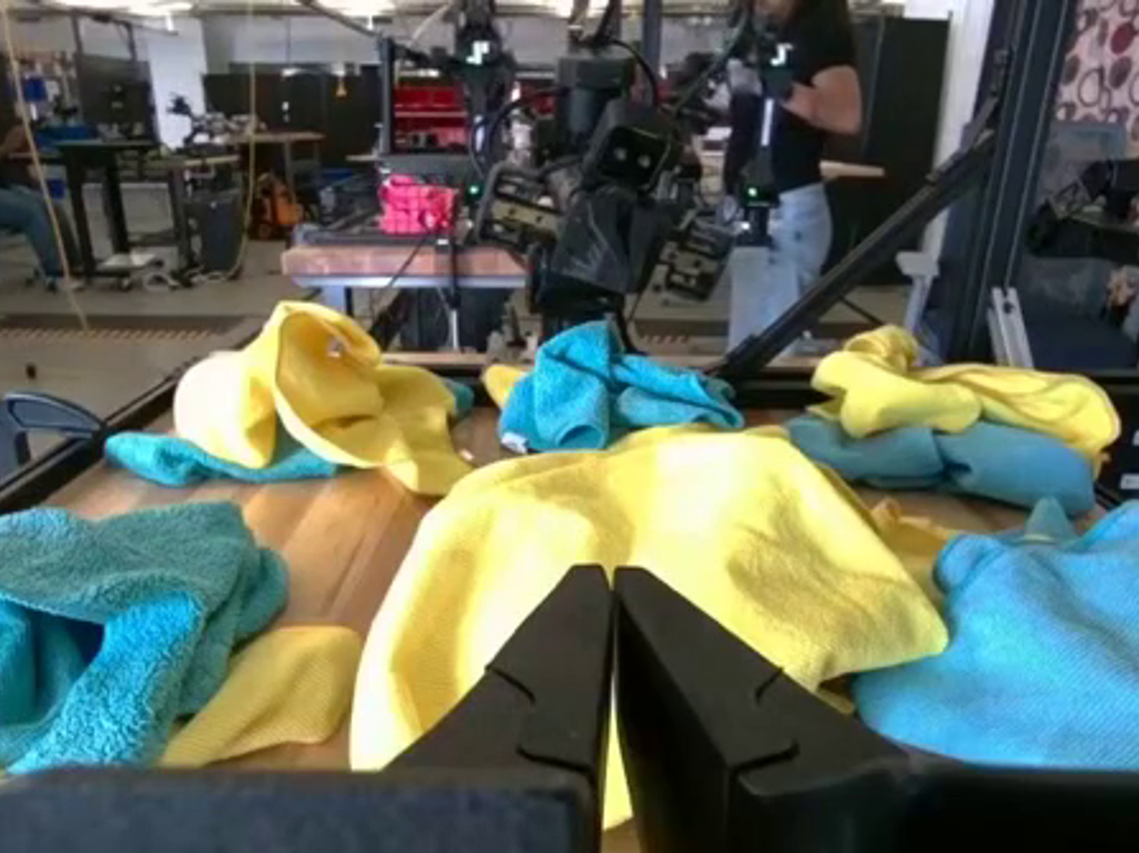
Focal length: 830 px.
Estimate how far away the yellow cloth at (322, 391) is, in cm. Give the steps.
Real span ~ 20.3 cm
Edges: (187, 371), (449, 410)
Span in pixels = sqrt((449 - 187)**2 + (410 - 371)**2) = 265 px
Distance from the camera = focal length * real span / span in pixels = 830 * 20.3 / 265 = 63.6 cm
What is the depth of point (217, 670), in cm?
33.8
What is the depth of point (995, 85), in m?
0.667
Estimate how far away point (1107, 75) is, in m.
2.634
